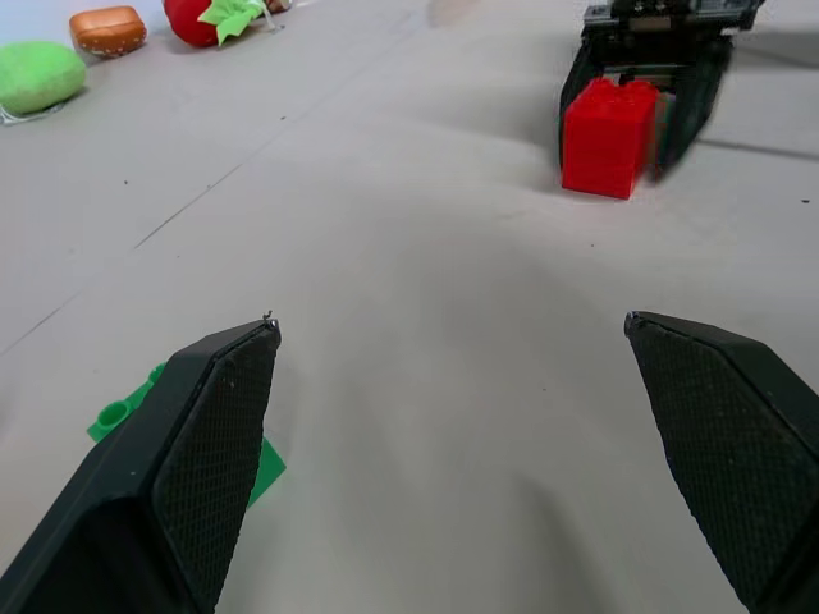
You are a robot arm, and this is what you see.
Let's figure out how wide the red block at pixel (609, 120) is. Give it in inches.
about 1.5 in

